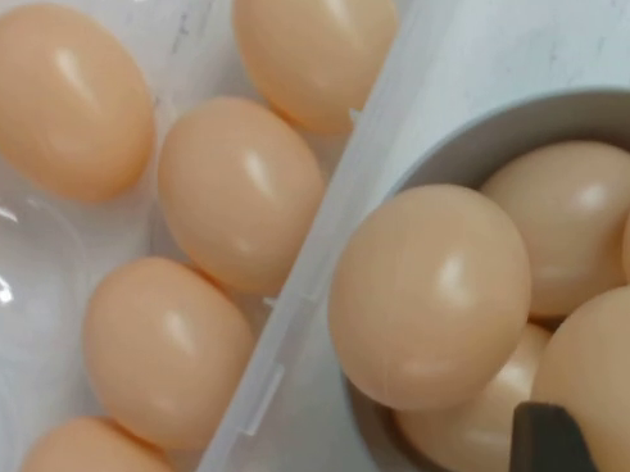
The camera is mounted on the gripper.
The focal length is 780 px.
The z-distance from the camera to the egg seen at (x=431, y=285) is 6 in.
